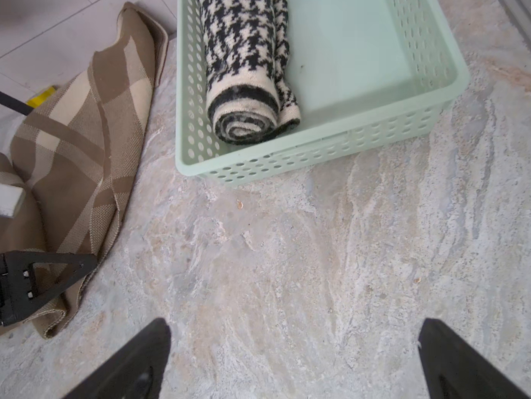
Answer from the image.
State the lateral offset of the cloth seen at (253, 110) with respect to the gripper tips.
4.7 cm left.
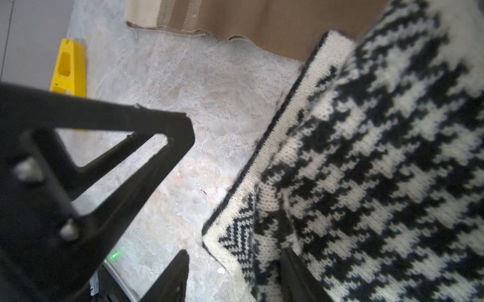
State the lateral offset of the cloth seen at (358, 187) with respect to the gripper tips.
7.6 cm right.
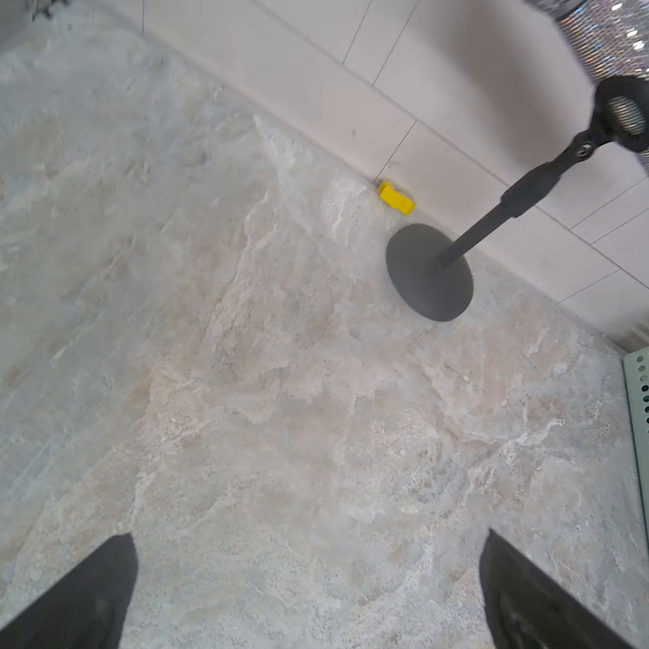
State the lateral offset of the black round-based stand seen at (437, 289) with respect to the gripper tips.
13.3 cm right.
